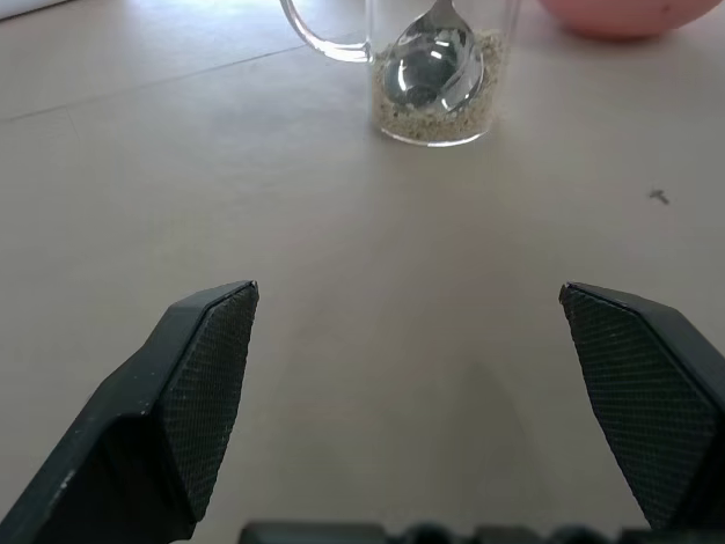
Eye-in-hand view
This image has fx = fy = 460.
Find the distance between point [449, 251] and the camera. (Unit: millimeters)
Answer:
Approx. 142 mm.
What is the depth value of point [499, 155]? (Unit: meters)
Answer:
Approx. 0.175 m.
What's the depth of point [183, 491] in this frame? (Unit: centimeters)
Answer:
Approx. 6.5 cm.
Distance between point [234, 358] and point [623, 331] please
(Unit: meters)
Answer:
Approx. 0.073 m.
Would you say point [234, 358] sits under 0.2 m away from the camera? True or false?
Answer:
True.
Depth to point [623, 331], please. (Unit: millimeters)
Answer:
Approx. 78 mm.
